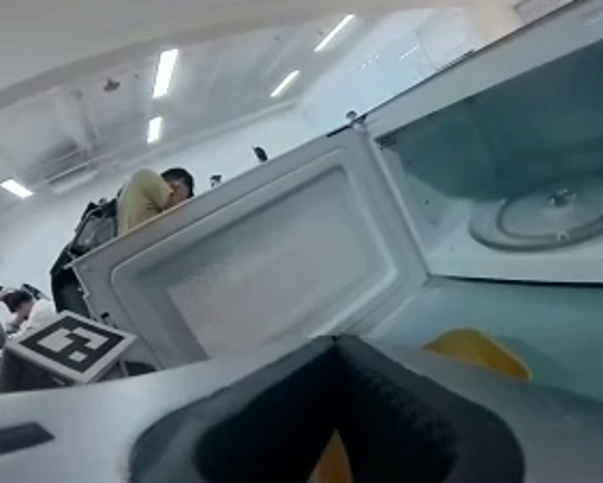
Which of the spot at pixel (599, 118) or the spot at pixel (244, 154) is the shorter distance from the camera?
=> The spot at pixel (599, 118).
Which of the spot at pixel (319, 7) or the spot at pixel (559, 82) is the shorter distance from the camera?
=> The spot at pixel (559, 82).
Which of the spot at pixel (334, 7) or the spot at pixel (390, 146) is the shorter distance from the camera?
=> The spot at pixel (390, 146).
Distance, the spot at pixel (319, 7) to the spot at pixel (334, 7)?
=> ~0.19 meters.
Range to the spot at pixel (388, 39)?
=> ~4.65 meters.
